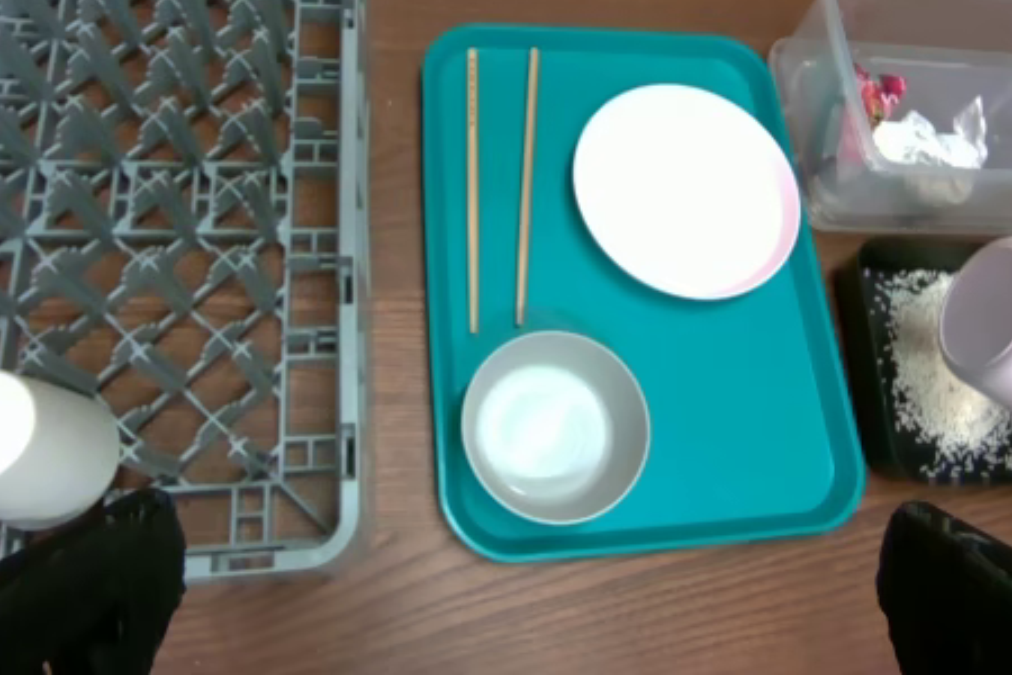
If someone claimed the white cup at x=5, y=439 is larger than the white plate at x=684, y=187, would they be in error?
yes

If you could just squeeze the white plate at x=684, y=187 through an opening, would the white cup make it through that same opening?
yes

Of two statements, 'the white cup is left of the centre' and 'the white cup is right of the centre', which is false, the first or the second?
the second

